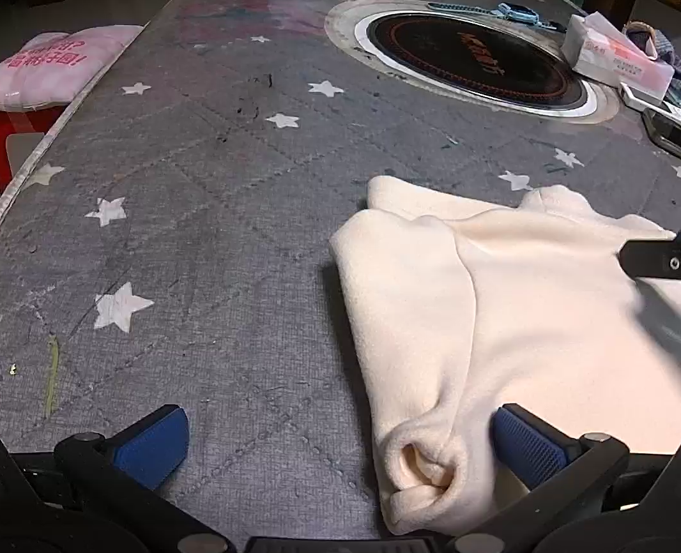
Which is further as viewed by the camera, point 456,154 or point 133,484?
point 456,154

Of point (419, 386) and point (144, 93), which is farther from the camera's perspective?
point (144, 93)

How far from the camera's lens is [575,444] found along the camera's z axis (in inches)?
3.69

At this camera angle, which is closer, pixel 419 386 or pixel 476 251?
pixel 419 386

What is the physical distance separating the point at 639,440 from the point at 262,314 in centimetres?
15.3

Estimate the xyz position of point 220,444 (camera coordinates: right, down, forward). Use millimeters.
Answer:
(-40, 56, 148)

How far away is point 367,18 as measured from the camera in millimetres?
457

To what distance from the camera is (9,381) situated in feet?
0.493

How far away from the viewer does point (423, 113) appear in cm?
31.3

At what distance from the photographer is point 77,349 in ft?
0.539

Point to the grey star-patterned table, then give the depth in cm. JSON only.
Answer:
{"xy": [211, 229], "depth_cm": 21.5}

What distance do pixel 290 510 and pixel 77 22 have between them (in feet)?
9.698

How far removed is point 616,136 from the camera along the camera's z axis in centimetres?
35.0

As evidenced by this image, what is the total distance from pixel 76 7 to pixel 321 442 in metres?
3.316

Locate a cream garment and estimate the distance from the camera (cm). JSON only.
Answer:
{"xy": [550, 331], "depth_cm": 16.3}

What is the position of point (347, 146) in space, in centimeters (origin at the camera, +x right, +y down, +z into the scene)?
(0.4, -7.6, 27.2)

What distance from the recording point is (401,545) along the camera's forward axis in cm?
6.0

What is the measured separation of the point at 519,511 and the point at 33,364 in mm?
175

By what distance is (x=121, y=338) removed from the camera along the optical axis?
170 mm
